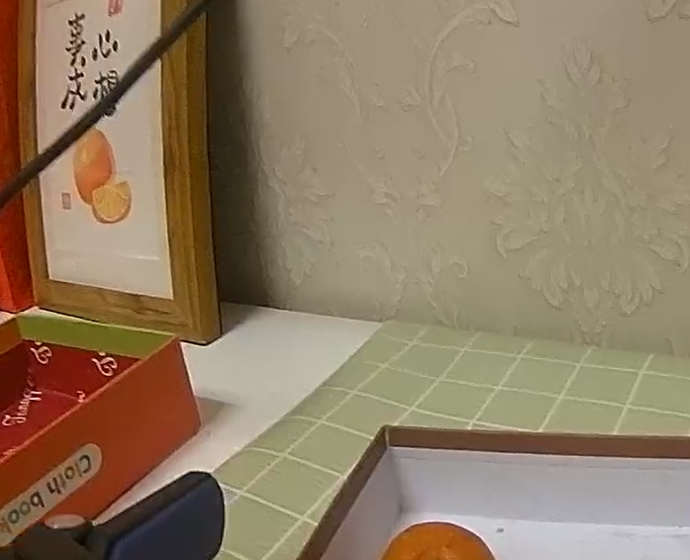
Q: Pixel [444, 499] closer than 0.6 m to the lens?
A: Yep
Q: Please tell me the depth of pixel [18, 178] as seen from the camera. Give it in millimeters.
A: 313 mm or so.
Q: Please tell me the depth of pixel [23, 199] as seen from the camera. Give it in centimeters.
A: About 69.4 cm.
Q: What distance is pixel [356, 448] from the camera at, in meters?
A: I'd say 0.380 m.
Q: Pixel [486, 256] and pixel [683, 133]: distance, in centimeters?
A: Around 16.2 cm, point to point.
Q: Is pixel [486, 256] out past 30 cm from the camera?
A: Yep
